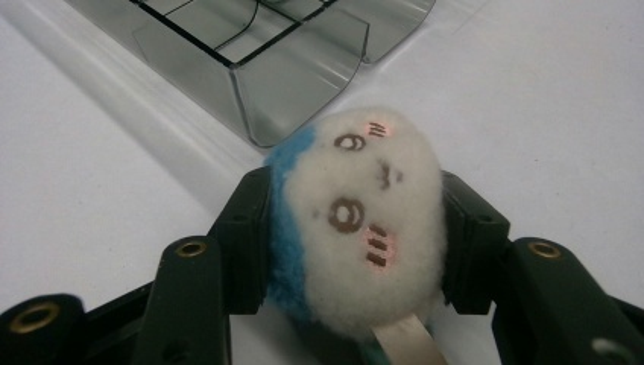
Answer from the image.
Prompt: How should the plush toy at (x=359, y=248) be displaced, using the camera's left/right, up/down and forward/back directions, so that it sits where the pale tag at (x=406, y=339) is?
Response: right by 8 mm, down by 17 mm, back by 7 mm

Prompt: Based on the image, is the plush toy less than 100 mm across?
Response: yes

